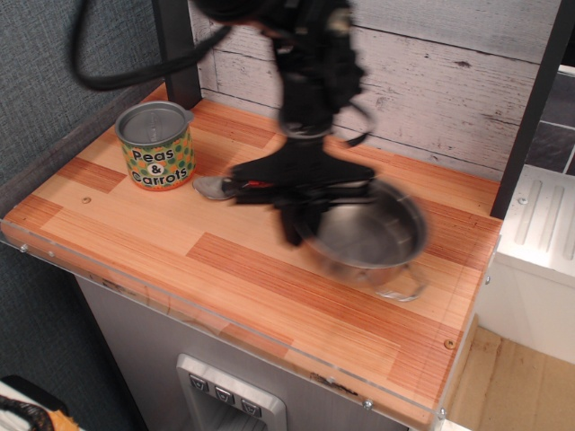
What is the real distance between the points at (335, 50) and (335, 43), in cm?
0.6
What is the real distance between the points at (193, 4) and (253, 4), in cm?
3.0
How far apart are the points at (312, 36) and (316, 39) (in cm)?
0.5
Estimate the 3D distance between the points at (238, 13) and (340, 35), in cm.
8.6
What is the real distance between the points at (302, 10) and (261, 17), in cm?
2.4
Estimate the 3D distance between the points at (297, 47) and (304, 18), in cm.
2.1
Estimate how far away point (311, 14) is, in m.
0.26
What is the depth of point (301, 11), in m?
0.26
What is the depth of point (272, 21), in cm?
25.2
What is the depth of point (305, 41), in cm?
27.3
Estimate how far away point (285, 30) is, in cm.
25.6
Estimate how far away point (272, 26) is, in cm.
25.4
